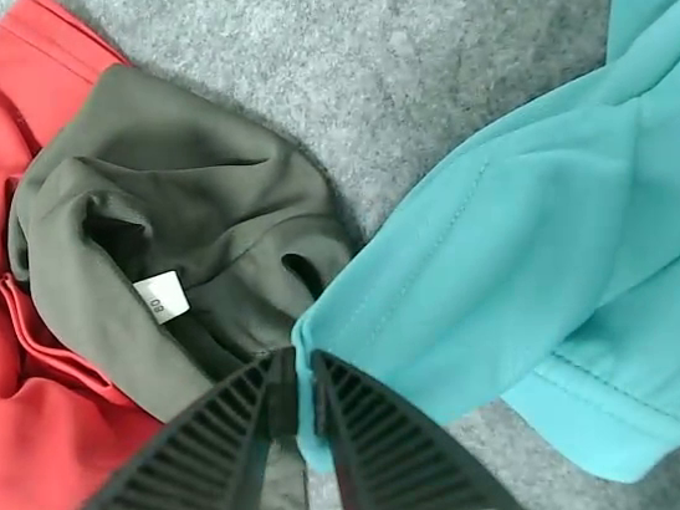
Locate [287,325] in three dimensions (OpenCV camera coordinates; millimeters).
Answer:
(-19, 25, 201)

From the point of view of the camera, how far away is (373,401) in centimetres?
10.8

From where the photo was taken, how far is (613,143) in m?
0.161

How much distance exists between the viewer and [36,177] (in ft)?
0.772

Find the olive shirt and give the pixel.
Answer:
[163, 217]

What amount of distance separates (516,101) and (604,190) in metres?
0.055

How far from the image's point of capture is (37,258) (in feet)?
0.603

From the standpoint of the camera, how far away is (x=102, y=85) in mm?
237

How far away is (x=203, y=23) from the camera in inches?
9.45

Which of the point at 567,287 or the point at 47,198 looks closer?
the point at 567,287

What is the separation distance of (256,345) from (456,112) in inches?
4.32

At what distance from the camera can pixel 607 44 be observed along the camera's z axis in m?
0.187

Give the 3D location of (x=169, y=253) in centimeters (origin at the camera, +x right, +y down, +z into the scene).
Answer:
(-5.8, -0.1, 19.1)

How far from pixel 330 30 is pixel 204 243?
96 millimetres

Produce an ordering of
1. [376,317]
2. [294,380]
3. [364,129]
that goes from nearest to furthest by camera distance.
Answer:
[294,380]
[376,317]
[364,129]

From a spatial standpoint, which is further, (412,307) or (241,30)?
(241,30)

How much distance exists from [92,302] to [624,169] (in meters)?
0.159

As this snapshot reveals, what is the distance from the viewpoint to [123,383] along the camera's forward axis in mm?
187
